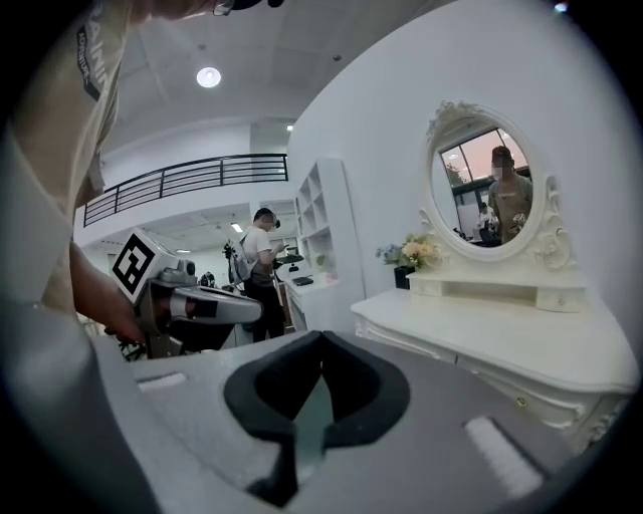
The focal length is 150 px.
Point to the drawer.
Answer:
(508,390)

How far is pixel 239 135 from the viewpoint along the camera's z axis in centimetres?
325.4

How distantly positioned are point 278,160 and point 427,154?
12.419 ft

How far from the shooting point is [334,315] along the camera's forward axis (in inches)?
50.78

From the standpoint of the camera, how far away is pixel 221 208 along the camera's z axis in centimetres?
303.8

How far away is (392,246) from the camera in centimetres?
90.2

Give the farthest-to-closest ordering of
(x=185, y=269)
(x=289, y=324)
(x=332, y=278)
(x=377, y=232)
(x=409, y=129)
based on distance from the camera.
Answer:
(x=289, y=324) > (x=332, y=278) > (x=377, y=232) > (x=409, y=129) > (x=185, y=269)

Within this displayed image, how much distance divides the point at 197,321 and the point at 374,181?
1.213 metres

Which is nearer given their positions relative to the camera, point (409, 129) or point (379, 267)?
point (409, 129)

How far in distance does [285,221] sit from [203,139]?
11.370 ft

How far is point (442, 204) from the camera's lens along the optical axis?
62.0 centimetres

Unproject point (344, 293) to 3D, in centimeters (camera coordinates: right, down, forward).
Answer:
(20.1, 34.1, 132.6)

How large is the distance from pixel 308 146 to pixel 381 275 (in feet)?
7.054

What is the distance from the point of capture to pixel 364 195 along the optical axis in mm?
1171

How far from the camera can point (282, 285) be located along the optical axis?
7.276ft

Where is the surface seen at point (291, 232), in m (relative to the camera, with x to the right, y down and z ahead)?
(-0.950, -0.741, 4.773)

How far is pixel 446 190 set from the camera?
588 mm

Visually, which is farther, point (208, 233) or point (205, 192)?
point (208, 233)
